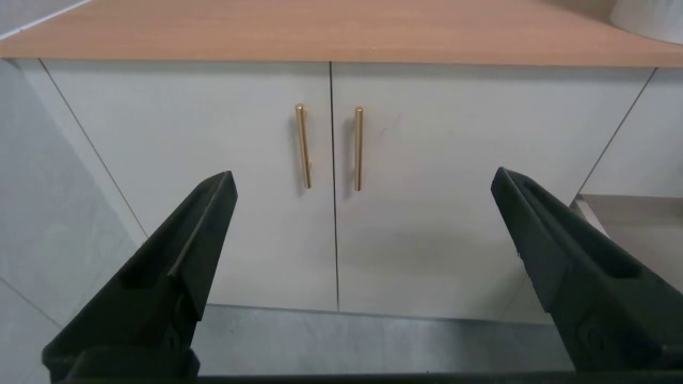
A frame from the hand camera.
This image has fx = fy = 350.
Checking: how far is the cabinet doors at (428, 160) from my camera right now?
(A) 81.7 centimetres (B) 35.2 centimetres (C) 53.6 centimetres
(C)
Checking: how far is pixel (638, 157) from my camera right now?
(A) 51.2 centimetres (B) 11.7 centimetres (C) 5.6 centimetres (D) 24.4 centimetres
(A)
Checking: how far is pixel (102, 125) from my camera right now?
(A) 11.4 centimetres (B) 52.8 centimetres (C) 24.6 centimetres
(B)
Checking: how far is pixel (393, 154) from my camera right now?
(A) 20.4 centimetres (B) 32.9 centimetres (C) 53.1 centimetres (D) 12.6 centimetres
(C)
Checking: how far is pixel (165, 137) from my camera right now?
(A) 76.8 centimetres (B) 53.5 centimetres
(B)
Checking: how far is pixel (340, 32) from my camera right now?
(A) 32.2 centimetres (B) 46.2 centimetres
(B)
